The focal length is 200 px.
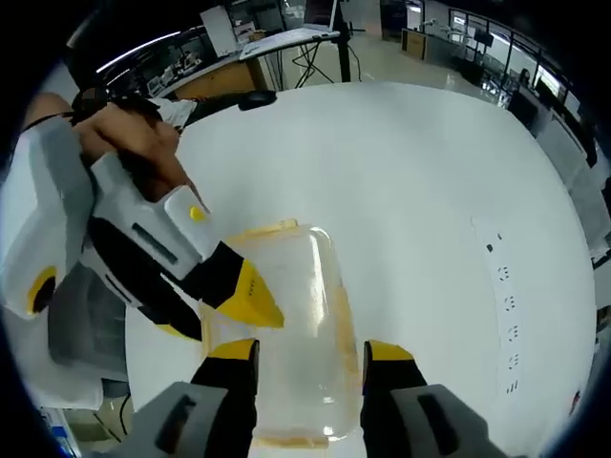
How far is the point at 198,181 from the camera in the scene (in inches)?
12.31

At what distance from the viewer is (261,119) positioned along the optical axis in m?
0.364

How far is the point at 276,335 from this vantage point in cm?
19.6

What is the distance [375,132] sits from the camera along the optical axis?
0.298m

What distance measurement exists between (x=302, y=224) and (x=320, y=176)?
0.261ft

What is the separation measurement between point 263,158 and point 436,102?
459 mm

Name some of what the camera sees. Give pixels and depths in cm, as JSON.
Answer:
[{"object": "container", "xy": [296, 324], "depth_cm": 19.8}]

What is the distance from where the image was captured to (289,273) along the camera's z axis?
0.221 m

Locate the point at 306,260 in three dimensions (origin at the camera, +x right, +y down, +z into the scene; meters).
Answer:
(0.000, 0.018, 0.224)

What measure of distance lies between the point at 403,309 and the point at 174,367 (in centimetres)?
29.6

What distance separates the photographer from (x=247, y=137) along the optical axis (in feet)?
1.120

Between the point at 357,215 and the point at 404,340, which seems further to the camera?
the point at 357,215

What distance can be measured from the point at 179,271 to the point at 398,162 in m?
0.303

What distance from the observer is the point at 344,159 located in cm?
27.8

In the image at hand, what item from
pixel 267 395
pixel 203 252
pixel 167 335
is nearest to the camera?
pixel 203 252

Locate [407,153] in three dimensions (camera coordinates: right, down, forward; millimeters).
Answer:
(161, -146, 270)

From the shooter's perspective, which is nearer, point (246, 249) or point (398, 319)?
point (398, 319)

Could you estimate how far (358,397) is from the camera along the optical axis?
0.157m
